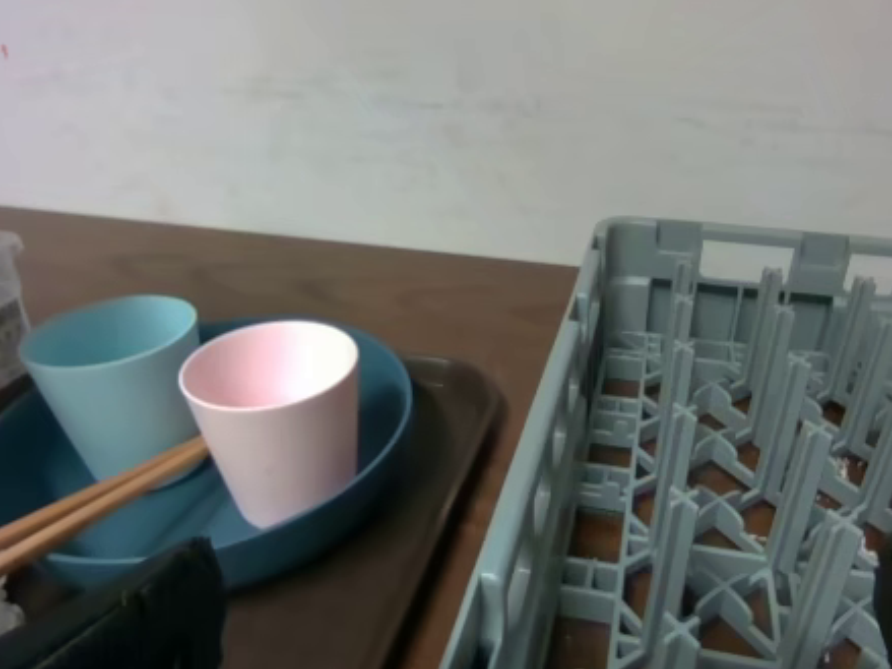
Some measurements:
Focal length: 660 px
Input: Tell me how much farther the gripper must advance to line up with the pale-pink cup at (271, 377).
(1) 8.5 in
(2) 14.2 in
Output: 1
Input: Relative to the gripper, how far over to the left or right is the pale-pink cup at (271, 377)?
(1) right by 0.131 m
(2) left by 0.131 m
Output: 2
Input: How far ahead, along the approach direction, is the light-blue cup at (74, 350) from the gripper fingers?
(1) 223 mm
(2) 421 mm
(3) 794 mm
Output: 1
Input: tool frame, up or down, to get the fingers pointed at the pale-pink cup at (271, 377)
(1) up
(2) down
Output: 2
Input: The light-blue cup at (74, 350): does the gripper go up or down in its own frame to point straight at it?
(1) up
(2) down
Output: 2
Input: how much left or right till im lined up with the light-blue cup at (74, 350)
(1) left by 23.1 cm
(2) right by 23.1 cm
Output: 1
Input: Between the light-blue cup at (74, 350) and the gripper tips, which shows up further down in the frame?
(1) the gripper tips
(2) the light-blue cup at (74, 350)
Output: 1
